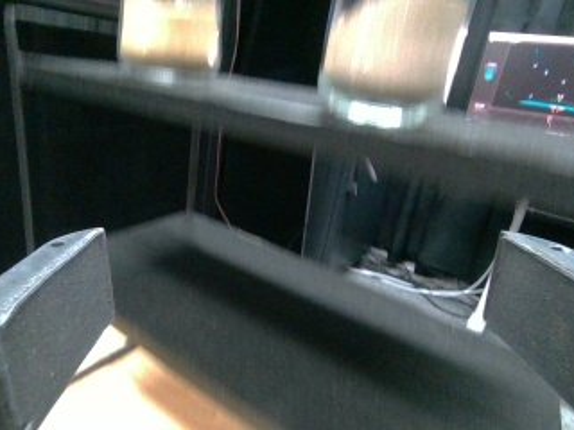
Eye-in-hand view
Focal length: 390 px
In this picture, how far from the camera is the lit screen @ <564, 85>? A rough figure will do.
163 centimeters
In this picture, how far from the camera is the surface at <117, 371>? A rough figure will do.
38 centimeters
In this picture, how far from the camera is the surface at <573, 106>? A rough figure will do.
161 centimeters
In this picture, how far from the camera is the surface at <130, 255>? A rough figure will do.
32 centimeters
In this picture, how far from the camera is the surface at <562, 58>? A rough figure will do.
163 centimeters
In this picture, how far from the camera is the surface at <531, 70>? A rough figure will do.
169 centimeters
